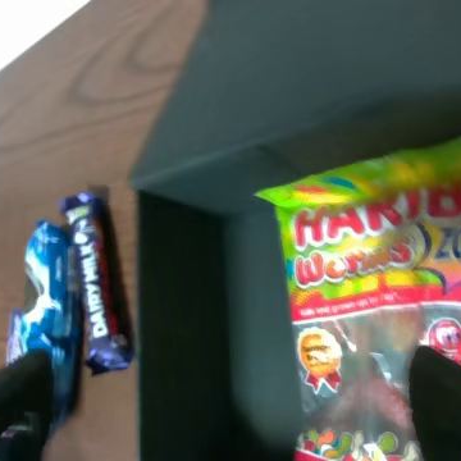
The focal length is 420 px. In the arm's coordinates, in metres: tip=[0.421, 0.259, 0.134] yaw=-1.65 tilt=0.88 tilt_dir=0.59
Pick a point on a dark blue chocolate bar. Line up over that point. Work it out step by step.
Dark blue chocolate bar: at (108, 352)
Going straight down, the gripper lands at: (384, 351)
Gap right in the picture ~ -0.192 m
Gap up in the picture ~ -0.009 m
Picture right, in the arm's axes = (cos(yaw), sin(yaw)) = (cos(-1.65), sin(-1.65)) = (-0.079, -0.997)
Picture up, in the arm's axes = (-sin(yaw), cos(yaw)) = (0.997, -0.079)
Move = gap right * picture right + gap up * picture up = -0.192 * (-0.079, -0.997) + (-0.009) * (0.997, -0.079) = (0.006, 0.192) m
New position = tip + move = (0.421, 0.259) + (0.006, 0.192) = (0.427, 0.451) m
Length of the move = sqrt(0.006**2 + 0.192**2) = 0.192 m
Lined up already (within 0.02 m)? 0.192 >= 0.02, so no
